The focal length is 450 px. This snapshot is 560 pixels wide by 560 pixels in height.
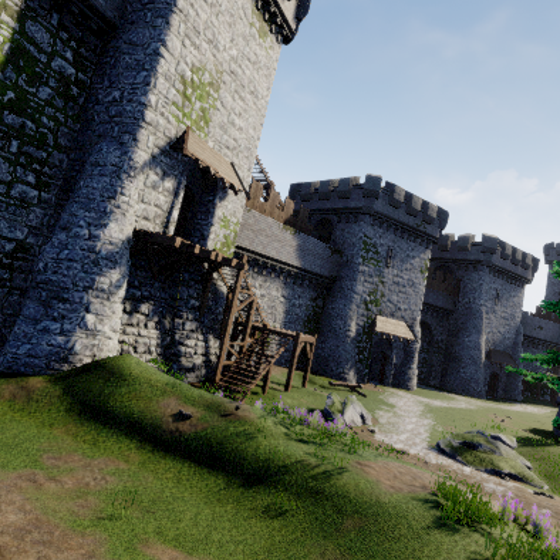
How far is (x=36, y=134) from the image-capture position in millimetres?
15941

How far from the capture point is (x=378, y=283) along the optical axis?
131 ft

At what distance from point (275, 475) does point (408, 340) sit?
3152cm

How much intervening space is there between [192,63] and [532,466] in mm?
23106

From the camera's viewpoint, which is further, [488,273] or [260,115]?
[488,273]

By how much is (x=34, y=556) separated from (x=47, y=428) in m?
6.32

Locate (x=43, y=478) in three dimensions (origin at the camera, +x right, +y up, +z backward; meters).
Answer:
(-5.13, -4.21, -10.25)

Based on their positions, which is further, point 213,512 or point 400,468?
point 400,468

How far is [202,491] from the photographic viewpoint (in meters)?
11.5

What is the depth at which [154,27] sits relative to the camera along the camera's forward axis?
55.4 ft

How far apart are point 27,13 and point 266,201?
784 inches

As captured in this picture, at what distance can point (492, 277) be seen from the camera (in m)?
51.8

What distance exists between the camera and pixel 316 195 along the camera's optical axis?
4316 cm

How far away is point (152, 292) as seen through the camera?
19.9m

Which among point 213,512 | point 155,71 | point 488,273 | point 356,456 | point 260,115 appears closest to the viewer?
point 213,512

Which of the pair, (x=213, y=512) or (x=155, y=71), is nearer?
(x=213, y=512)

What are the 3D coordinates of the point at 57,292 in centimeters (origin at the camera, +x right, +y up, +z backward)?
(-772, -34, -1568)

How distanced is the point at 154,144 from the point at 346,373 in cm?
2571

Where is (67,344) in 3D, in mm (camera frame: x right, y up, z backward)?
(-7142, -2080, -15390)

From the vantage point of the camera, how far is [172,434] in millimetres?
13425

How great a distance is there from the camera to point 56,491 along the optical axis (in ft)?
32.3

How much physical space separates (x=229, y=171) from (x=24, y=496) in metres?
16.6

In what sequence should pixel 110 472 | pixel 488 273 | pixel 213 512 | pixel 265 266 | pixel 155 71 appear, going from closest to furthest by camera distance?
1. pixel 213 512
2. pixel 110 472
3. pixel 155 71
4. pixel 265 266
5. pixel 488 273
